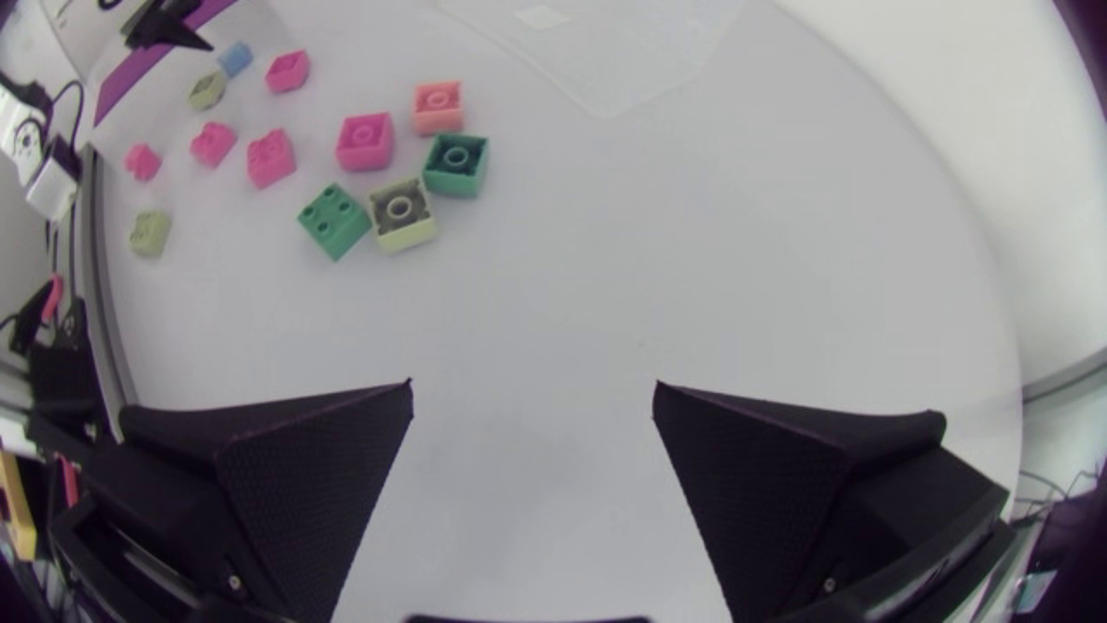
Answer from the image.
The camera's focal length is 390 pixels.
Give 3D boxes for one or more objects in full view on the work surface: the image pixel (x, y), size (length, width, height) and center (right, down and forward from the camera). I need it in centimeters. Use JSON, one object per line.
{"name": "green toy brick", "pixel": [336, 220], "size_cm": [3.5, 3.1, 2.2], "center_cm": [-12.3, -5.0, 19.5]}
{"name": "light green toy brick", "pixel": [402, 215], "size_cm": [3.7, 3.3, 2.2], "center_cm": [-8.2, -5.0, 20.0]}
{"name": "pink toy brick", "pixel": [365, 141], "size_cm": [3.7, 3.5, 2.3], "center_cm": [-11.7, -10.5, 21.3]}
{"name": "green toy brick", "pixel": [455, 163], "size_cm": [3.5, 3.5, 2.2], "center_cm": [-5.6, -8.3, 21.4]}

